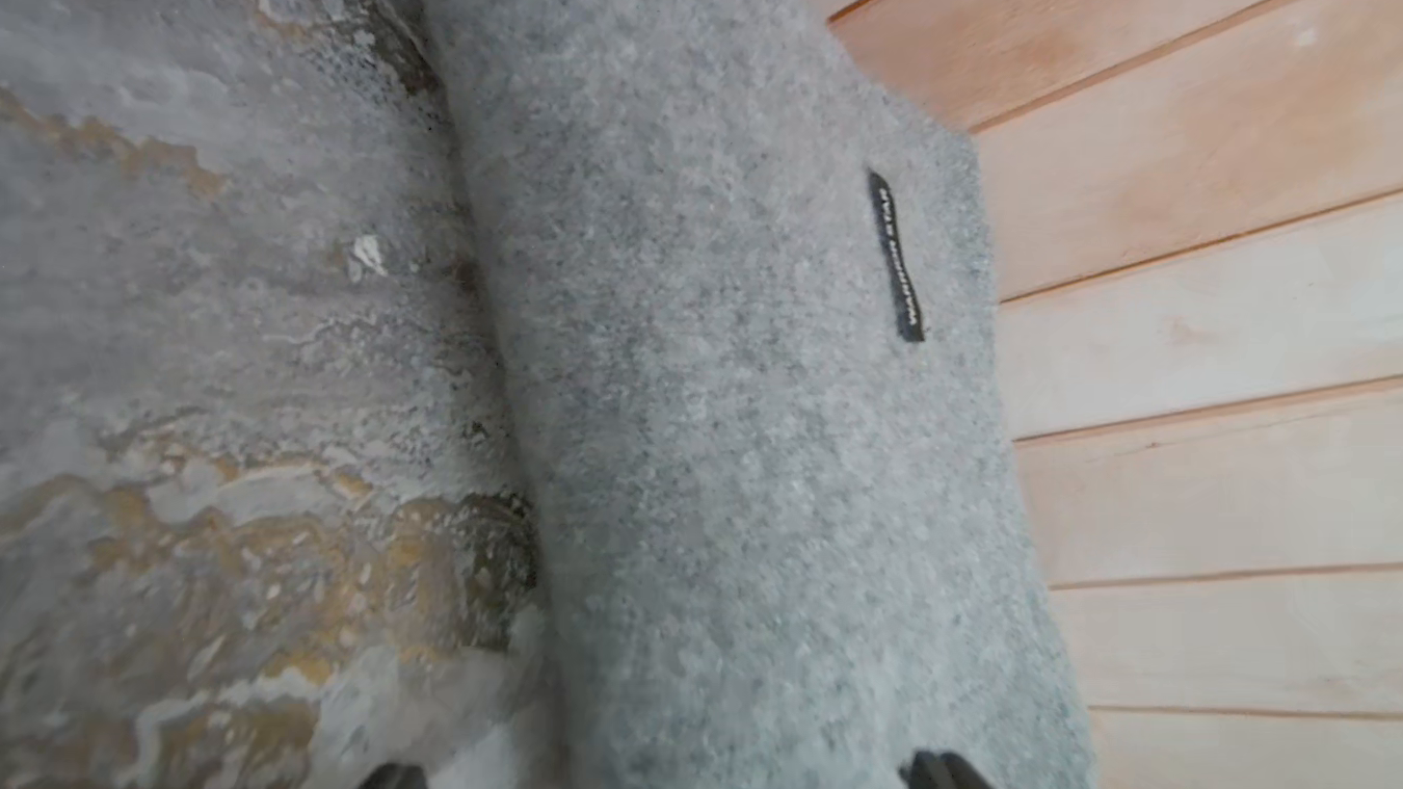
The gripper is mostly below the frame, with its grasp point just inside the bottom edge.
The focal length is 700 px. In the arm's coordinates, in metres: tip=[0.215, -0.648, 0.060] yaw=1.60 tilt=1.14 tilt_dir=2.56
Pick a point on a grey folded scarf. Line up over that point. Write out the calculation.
Grey folded scarf: pixel (728, 307)
Where the gripper would land: (491, 760)
Offset right in the image ≈ 0.014 m
Offset up in the image ≈ 0.072 m
Image right, in the arm's axes = (cos(yaw), sin(yaw)) = (cos(1.60), sin(1.60)) = (-0.029, 1.000)
Image up, in the arm's axes = (-sin(yaw), cos(yaw)) = (-1.000, -0.029)
Move = offset right * image right + offset up * image up = 0.014 * (-0.029, 1.000) + 0.072 * (-1.000, -0.029) = (-0.072, 0.012) m
Target = tip + move = (0.215, -0.648) + (-0.072, 0.012) = (0.143, -0.636) m
Distance to move = sqrt((-0.072)^2 + 0.012^2) = 0.073 m
Lined up to begin with (within 0.02 m)? 0.073 >= 0.02, so no
